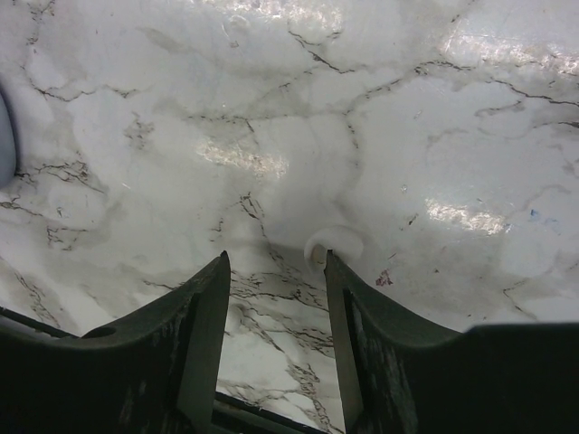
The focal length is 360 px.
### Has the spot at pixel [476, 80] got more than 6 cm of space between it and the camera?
Yes

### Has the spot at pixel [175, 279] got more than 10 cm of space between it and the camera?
Yes

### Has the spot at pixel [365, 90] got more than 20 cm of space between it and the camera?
No

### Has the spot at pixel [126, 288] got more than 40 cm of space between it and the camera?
No

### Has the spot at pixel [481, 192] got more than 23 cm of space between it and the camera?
No

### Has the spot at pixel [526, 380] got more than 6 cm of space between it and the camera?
No

